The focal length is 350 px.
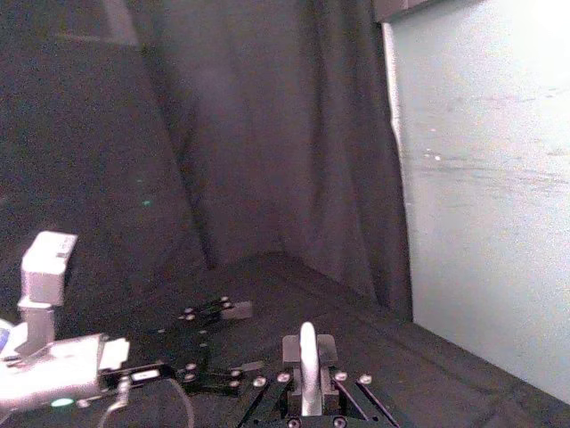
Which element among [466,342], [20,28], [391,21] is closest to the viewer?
[20,28]

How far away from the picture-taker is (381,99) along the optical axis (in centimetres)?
77.8

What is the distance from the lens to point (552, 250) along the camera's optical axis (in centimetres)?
60.0

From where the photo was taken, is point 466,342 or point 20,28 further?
point 466,342

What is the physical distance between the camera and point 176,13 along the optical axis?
2.213 feet

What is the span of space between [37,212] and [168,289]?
29.4 cm

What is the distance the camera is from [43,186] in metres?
0.655

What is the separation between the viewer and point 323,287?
654 millimetres

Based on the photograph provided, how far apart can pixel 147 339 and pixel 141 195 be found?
1.454ft

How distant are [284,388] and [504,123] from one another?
65.7cm

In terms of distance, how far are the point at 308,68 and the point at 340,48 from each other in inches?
3.17

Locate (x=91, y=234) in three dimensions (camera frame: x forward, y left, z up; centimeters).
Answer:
(70.8, 39.2, -4.1)

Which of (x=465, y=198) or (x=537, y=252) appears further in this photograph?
(x=465, y=198)

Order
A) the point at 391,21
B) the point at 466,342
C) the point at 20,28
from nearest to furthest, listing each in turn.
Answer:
the point at 20,28
the point at 391,21
the point at 466,342

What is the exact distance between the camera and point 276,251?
2.869 ft

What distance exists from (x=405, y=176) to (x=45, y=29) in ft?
2.546

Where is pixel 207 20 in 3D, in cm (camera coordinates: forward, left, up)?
(69.8, 15.3, 38.8)

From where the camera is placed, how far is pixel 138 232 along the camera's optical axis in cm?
74.7

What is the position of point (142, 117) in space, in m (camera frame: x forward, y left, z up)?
(0.697, 0.282, 0.194)

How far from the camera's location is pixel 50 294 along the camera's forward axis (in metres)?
0.254

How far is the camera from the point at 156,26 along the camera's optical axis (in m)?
0.667

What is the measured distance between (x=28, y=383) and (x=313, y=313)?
387 mm
